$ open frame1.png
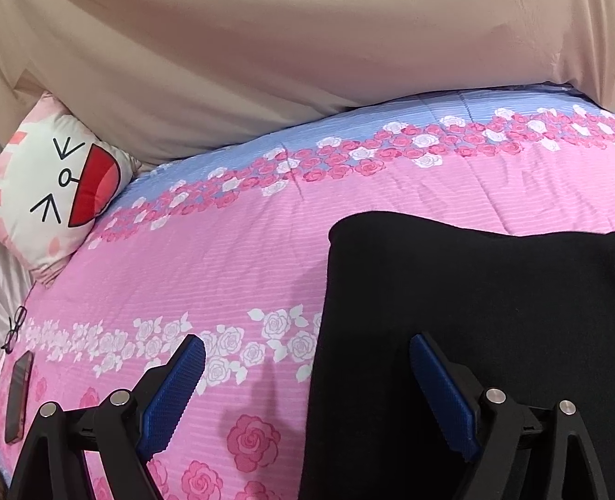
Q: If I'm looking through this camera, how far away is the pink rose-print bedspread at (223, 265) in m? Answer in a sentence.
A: Along the camera's viewing axis, the pink rose-print bedspread at (223, 265) is 0.279 m out.
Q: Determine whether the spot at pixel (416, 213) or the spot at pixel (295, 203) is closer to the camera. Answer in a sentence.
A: In the depth comparison of the spot at pixel (416, 213) and the spot at pixel (295, 203), the closer one is the spot at pixel (416, 213).
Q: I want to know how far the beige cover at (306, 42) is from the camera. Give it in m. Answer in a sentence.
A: The camera is separated from the beige cover at (306, 42) by 0.319 m.
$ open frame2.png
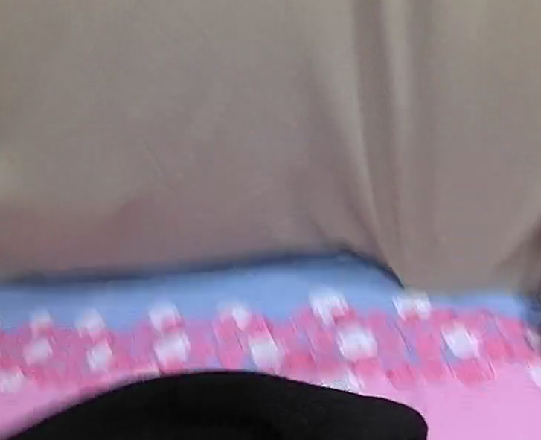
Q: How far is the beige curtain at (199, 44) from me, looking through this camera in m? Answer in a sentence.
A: The beige curtain at (199, 44) sits 0.387 m from the camera.
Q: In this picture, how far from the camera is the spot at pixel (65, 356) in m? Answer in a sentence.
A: The distance between the lens and the spot at pixel (65, 356) is 0.477 m.
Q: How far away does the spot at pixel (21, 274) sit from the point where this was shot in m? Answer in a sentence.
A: The distance between the lens and the spot at pixel (21, 274) is 0.629 m.
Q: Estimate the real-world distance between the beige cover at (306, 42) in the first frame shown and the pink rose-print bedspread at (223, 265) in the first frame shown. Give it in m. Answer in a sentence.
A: As the crow flies, the beige cover at (306, 42) in the first frame shown to the pink rose-print bedspread at (223, 265) in the first frame shown is 0.312 m.
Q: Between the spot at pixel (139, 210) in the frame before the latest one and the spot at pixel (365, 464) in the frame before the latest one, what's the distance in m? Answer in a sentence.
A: The segment joining the spot at pixel (139, 210) in the frame before the latest one and the spot at pixel (365, 464) in the frame before the latest one has a length of 0.546 m.
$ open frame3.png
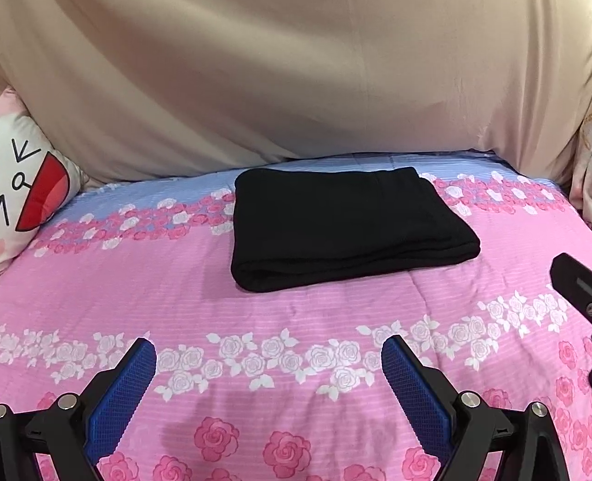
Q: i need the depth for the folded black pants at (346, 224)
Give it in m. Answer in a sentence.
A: The folded black pants at (346, 224) are at a depth of 0.313 m.
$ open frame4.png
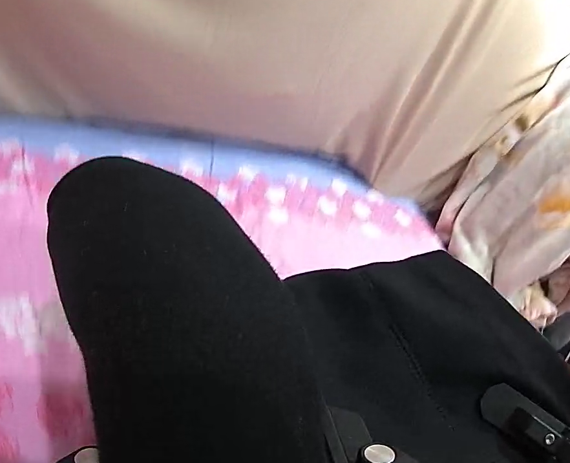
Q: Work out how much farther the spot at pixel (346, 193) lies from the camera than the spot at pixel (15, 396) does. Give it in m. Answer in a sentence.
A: With the spot at pixel (15, 396) set to zero depth, the spot at pixel (346, 193) sits at 0.534 m.
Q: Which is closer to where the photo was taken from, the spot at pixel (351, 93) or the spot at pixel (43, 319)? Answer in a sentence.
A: In the depth comparison of the spot at pixel (351, 93) and the spot at pixel (43, 319), the closer one is the spot at pixel (43, 319).
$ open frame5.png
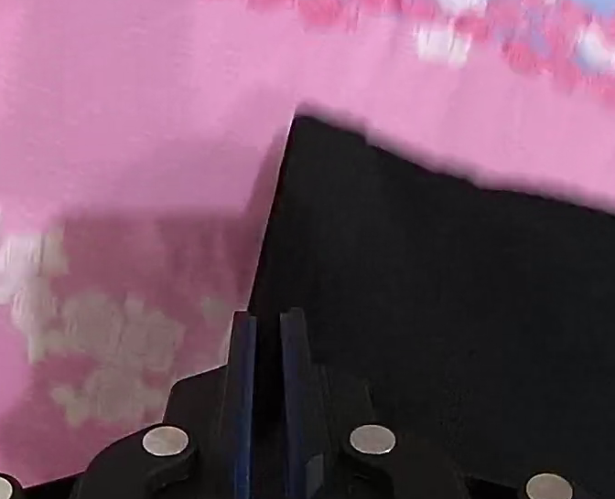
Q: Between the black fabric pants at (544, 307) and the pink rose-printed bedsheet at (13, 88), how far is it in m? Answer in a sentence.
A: The direct distance between the pink rose-printed bedsheet at (13, 88) and the black fabric pants at (544, 307) works out to 0.283 m.
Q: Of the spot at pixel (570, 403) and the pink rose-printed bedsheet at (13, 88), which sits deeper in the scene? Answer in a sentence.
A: Between the spot at pixel (570, 403) and the pink rose-printed bedsheet at (13, 88), the one lying at greater depth is the pink rose-printed bedsheet at (13, 88).
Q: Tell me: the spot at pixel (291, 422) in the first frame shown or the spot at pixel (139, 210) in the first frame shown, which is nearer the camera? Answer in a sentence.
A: Of the spot at pixel (291, 422) in the first frame shown and the spot at pixel (139, 210) in the first frame shown, the shallower in depth is the spot at pixel (291, 422) in the first frame shown.
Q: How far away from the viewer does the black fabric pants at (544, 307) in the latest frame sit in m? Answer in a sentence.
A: Seen from the camera, the black fabric pants at (544, 307) in the latest frame lies at a depth of 0.232 m.
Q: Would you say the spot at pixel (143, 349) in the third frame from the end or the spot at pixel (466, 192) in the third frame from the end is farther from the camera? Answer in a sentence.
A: Of the spot at pixel (143, 349) in the third frame from the end and the spot at pixel (466, 192) in the third frame from the end, the more remote from the camera is the spot at pixel (466, 192) in the third frame from the end.
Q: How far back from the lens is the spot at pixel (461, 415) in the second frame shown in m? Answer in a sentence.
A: Along the camera's viewing axis, the spot at pixel (461, 415) in the second frame shown is 0.321 m out.
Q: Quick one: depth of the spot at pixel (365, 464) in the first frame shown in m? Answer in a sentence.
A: The distance between the camera and the spot at pixel (365, 464) in the first frame shown comes out to 0.088 m.
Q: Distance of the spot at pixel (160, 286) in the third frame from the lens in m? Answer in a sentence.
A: The spot at pixel (160, 286) in the third frame sits 0.316 m from the camera.
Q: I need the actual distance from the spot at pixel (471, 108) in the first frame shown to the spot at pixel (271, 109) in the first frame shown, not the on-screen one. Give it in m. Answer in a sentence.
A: The 3D distance between the spot at pixel (471, 108) in the first frame shown and the spot at pixel (271, 109) in the first frame shown comes to 0.335 m.
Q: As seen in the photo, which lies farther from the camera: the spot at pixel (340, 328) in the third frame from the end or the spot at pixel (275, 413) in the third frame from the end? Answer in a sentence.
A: Between the spot at pixel (340, 328) in the third frame from the end and the spot at pixel (275, 413) in the third frame from the end, the greater distance from the camera belongs to the spot at pixel (340, 328) in the third frame from the end.
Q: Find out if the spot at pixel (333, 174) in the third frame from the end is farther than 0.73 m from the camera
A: Nope.
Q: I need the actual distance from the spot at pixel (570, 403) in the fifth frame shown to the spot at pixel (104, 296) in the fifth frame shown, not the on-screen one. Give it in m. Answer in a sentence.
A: The spot at pixel (104, 296) in the fifth frame shown lies at a distance from the spot at pixel (570, 403) in the fifth frame shown of about 0.201 m.
